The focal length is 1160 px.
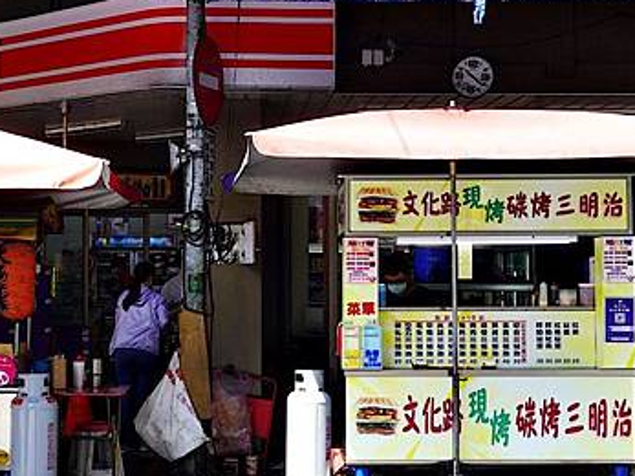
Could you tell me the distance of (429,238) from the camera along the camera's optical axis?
8.20m

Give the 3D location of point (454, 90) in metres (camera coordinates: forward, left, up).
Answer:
(11.49, -1.34, 1.44)

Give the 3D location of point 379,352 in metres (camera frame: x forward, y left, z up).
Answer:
(8.08, -0.43, -0.80)

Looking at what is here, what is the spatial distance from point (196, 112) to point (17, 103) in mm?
2879

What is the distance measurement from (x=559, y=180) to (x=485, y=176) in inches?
20.0

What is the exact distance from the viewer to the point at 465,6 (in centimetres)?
1149

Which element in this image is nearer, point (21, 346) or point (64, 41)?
point (21, 346)

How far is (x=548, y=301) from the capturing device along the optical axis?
8475mm

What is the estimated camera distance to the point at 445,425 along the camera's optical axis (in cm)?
808

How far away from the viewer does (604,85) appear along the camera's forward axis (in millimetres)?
11487

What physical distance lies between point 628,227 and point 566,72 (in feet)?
12.0

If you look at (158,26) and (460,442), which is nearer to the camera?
(460,442)

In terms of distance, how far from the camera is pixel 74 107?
11.7 metres

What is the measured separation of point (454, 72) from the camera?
11507mm

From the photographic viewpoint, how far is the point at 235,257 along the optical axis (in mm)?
11369

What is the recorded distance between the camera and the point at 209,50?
9.38 metres

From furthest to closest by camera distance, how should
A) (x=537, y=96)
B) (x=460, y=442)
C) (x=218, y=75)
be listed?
(x=537, y=96) → (x=218, y=75) → (x=460, y=442)

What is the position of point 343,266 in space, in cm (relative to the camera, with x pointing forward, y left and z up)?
(817, -18, -20)

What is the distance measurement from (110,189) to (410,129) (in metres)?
2.11

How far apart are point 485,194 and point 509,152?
2.34 feet

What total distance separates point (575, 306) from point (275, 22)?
13.6 feet

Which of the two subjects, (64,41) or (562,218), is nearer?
(562,218)

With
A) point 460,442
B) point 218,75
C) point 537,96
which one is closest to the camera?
point 460,442
